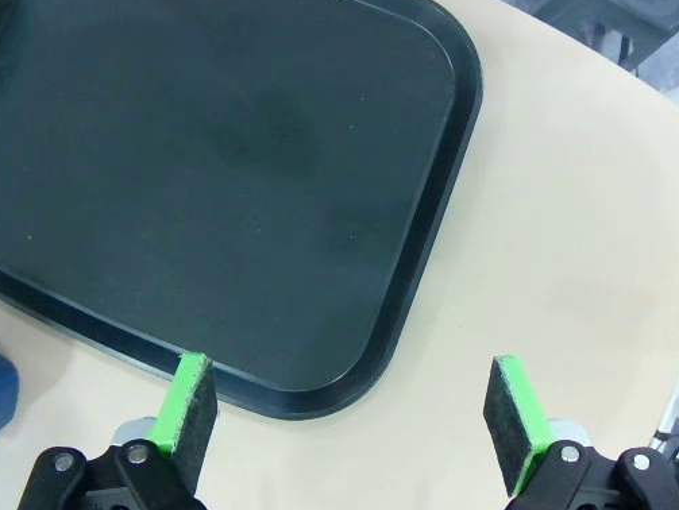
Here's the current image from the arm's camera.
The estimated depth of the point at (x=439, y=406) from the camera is 12 in.
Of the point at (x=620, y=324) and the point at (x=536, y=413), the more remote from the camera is the point at (x=620, y=324).
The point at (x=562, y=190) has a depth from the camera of 12 in.
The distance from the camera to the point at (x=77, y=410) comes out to 11 in.
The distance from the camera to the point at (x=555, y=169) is 12 in.
